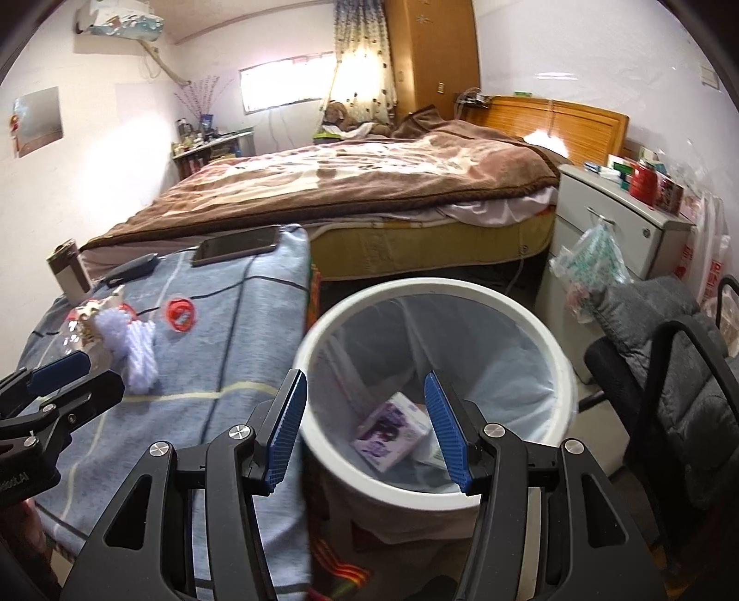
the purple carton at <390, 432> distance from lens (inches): 10
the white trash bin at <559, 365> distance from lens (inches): 8
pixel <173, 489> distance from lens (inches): 2
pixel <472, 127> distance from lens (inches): 54
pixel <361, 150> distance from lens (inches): 57
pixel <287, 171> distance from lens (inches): 46
